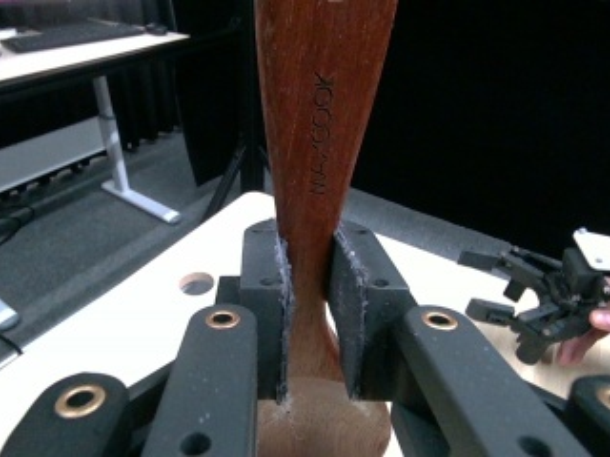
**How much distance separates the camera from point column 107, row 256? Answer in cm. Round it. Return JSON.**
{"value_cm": 163}

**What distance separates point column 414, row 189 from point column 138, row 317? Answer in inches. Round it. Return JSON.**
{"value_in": 45}

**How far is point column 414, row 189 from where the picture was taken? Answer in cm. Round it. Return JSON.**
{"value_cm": 146}

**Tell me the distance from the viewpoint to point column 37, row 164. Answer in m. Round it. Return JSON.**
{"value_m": 1.66}

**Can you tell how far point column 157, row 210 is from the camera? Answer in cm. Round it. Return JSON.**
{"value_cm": 185}

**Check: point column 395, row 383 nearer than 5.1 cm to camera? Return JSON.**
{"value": false}

